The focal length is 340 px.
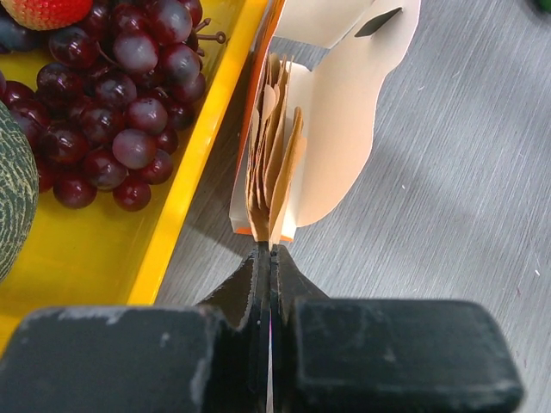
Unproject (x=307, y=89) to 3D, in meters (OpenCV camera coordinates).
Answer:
(0.025, -0.094, 0.267)

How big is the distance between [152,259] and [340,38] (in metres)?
0.186

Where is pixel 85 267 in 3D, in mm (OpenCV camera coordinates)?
(-118, 36, 207)

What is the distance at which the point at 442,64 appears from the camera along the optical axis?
0.323 metres

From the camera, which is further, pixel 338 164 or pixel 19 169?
pixel 338 164

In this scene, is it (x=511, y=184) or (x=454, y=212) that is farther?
(x=511, y=184)

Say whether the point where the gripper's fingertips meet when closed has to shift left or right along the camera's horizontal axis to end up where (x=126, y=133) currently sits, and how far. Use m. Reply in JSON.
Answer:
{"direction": "left", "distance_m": 0.072}

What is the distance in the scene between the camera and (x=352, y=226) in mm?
279

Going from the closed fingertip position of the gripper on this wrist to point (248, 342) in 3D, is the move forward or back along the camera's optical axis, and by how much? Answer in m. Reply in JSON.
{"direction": "back", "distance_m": 0.102}

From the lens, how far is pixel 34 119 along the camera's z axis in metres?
0.172

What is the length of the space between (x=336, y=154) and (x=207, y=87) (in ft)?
0.286

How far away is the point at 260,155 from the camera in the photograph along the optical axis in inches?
5.73

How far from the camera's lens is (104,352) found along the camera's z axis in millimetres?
31

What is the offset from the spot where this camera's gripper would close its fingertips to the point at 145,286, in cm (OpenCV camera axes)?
(-6.1, 2.0, 1.5)

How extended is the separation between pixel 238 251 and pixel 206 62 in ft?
0.432

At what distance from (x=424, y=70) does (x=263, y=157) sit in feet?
0.802

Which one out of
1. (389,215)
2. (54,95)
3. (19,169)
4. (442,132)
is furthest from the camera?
(442,132)

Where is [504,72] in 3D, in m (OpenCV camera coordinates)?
(0.242, -0.143, 0.353)

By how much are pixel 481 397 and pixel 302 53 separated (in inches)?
11.00

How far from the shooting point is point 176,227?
0.171 metres

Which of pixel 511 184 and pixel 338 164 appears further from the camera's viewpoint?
pixel 511 184

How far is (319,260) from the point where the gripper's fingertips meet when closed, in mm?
126

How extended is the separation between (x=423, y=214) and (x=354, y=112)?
6.23 inches

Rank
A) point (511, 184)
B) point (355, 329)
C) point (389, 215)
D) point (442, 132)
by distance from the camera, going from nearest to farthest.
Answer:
point (355, 329) < point (389, 215) < point (442, 132) < point (511, 184)

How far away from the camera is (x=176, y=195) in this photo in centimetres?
17.2

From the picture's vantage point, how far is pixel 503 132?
0.348 m

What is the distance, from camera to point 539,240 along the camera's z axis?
1.179ft
